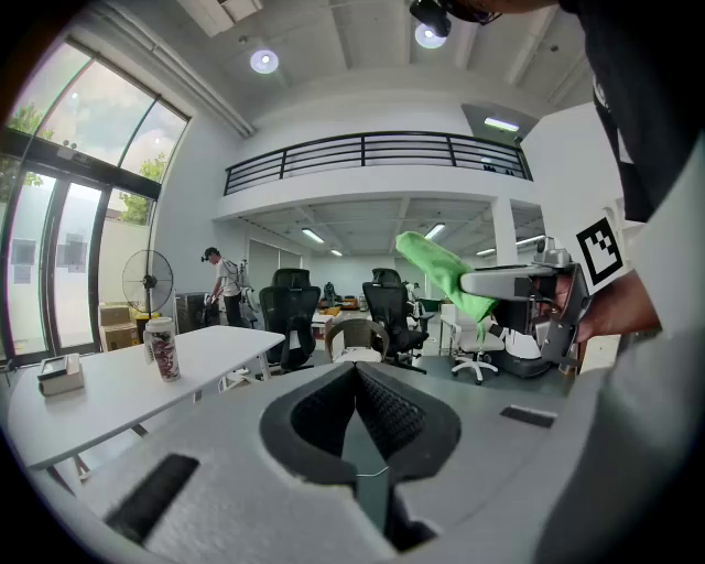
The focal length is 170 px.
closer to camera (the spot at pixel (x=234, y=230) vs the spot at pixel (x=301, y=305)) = spot at pixel (x=301, y=305)
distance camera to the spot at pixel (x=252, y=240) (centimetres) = 433
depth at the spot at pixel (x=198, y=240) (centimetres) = 263
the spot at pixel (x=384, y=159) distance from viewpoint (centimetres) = 244
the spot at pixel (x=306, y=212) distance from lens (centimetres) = 317
